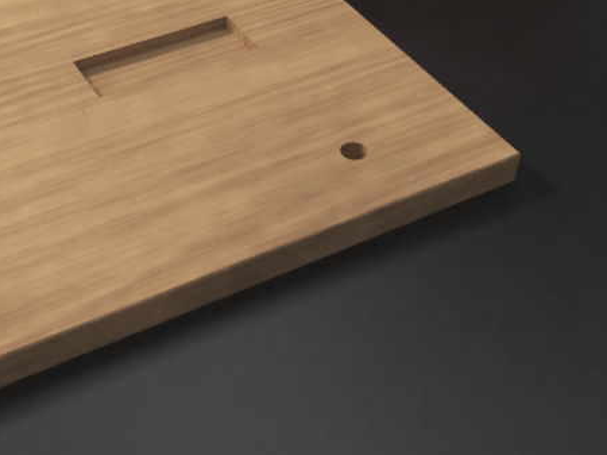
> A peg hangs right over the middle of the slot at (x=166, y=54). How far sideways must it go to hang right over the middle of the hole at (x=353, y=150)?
About 65 millimetres
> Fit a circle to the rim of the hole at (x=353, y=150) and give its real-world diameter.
About 7 millimetres
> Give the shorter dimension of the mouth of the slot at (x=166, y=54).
About 19 millimetres
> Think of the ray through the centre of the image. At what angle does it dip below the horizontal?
About 44 degrees
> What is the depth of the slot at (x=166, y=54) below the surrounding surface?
About 4 millimetres
